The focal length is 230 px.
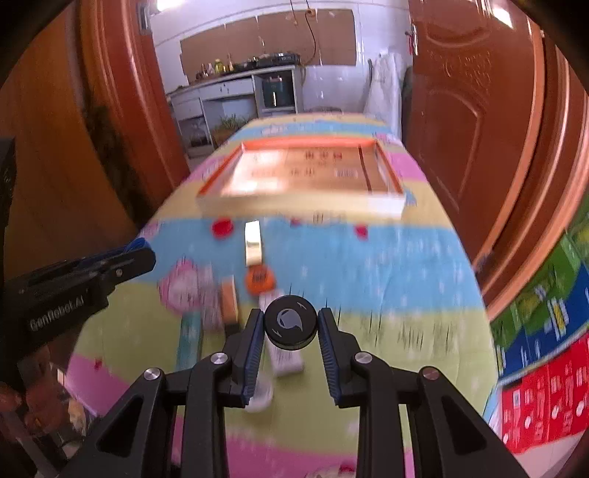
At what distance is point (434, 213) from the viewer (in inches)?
11.14

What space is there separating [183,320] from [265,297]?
3.39 inches

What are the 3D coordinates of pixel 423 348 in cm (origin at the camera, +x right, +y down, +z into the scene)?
(11.7, 8.1, 16.5)

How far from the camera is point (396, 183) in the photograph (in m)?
0.293

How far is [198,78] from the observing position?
1665 mm

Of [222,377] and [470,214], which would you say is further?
[470,214]

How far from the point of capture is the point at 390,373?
63 millimetres

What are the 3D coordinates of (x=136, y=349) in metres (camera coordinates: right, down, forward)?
(-0.169, 0.100, 0.186)

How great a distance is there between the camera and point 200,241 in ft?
0.946

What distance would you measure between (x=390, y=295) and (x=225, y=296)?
0.162 metres

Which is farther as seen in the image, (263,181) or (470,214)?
(470,214)

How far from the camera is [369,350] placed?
172 millimetres

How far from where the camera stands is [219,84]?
1370mm

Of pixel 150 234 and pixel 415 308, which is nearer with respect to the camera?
pixel 415 308

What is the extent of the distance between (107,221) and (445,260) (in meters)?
0.499

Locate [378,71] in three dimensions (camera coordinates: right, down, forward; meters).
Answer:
(0.602, -1.294, 1.090)

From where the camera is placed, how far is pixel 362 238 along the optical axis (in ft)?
0.859

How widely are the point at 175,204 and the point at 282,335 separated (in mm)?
361

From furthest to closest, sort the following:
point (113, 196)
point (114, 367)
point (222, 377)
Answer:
point (113, 196) > point (114, 367) > point (222, 377)

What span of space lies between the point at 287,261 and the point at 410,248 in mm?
147

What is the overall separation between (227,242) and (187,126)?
2155mm

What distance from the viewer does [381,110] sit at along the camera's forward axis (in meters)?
1.234

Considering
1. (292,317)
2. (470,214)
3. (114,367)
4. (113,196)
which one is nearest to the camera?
(292,317)
